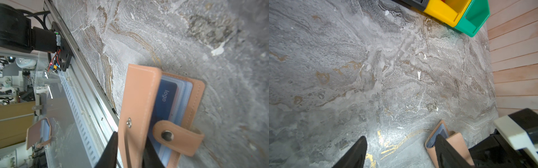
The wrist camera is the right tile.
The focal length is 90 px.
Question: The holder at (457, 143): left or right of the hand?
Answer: right

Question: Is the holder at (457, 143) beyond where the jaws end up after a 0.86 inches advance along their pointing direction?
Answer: yes

